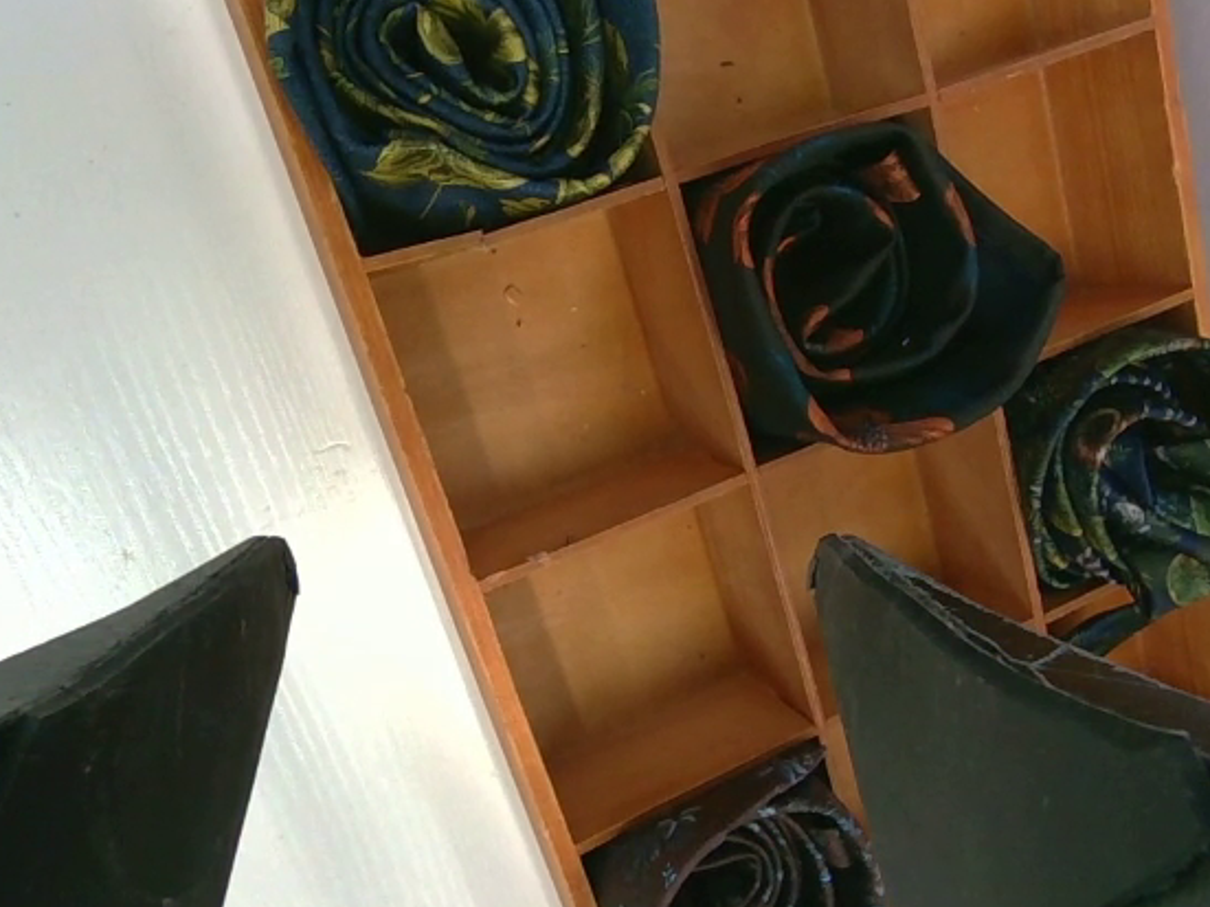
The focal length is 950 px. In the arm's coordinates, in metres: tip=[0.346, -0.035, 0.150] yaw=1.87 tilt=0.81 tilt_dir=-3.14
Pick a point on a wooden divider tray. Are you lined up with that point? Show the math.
Wooden divider tray: at (620, 530)
Spot straight below the gripper: (442, 471)
Offset right in the picture ≈ 0.049 m
Offset up in the picture ≈ -0.019 m
Picture right, in the arm's axes = (cos(yaw), sin(yaw)) = (cos(1.87), sin(1.87)) = (-0.295, 0.956)
Picture up, in the arm's axes = (-sin(yaw), cos(yaw)) = (-0.956, -0.295)
Move = offset right × picture right + offset up × picture up = 0.049 × (-0.295, 0.956) + (-0.019) × (-0.956, -0.295) = (0.004, 0.052) m
New position = tip + move = (0.346, -0.035) + (0.004, 0.052) = (0.350, 0.017) m
Distance to move = √(0.004² + 0.052²) = 0.052 m
Lined up (within 0.02 m)? 0.052 ≥ 0.02, so no
